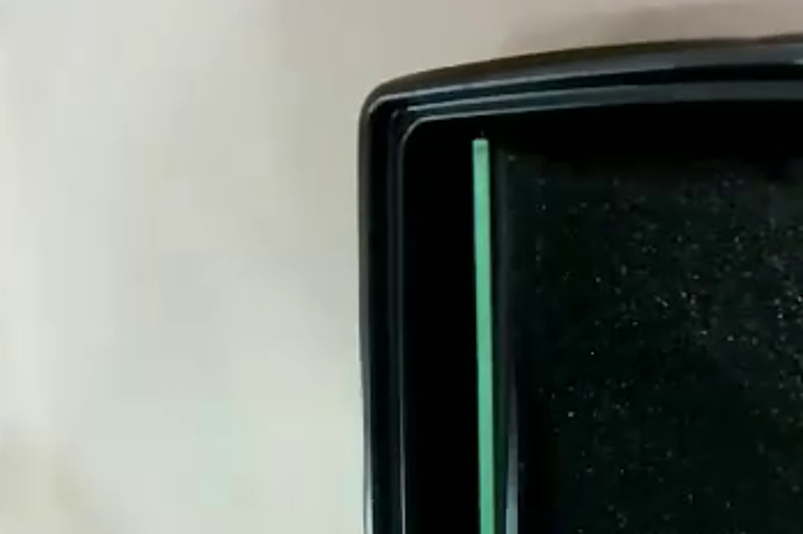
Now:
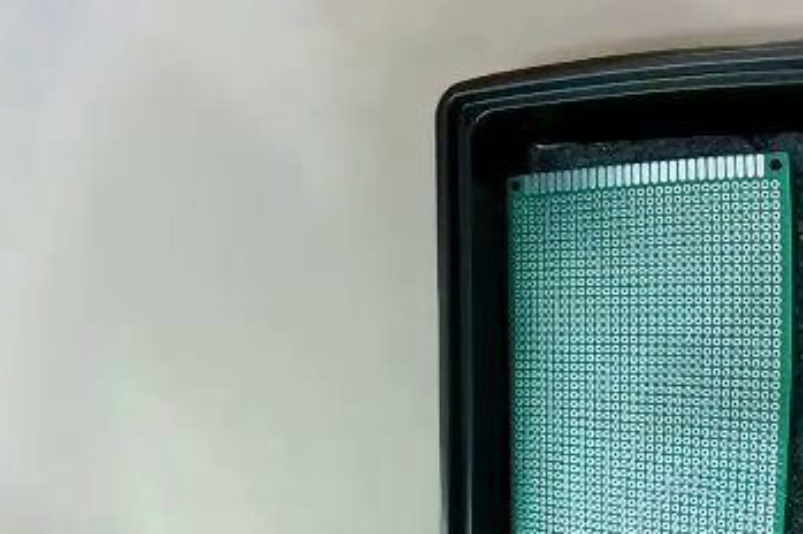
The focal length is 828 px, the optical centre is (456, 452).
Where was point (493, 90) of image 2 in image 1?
[423, 95]
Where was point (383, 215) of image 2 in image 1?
[355, 225]
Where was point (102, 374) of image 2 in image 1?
[125, 360]
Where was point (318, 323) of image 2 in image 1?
[298, 343]
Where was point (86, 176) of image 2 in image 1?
[107, 149]
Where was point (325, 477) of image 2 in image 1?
[308, 513]
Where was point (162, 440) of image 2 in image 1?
[174, 439]
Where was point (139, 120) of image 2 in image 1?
[146, 94]
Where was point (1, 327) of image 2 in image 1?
[49, 295]
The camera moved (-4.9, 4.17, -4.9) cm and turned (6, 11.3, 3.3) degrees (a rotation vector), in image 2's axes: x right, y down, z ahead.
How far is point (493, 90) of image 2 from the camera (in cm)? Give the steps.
In image 1: (423, 95)
Lens distortion: too large to triangulate
Depth ~ 20.2 cm
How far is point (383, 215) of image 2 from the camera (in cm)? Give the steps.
In image 1: (355, 225)
Lens distortion: small
Corrected for the turn = (355, 225) rotated by (-6, -11.3, -3.3) degrees = (176, 319)
Parallax in x = 176 - 383 = -207 px
Pixels from centre = 176 - 456 = -280 px
Depth = (focal length * move right - pixels from centre * move ahead) / parallax = (828 * (-4.9) - (-280) * (-4.9)) / (-207) = (-4057.2 - 1372) / (-207) = -5429.2 / (-207) = 26.2 cm
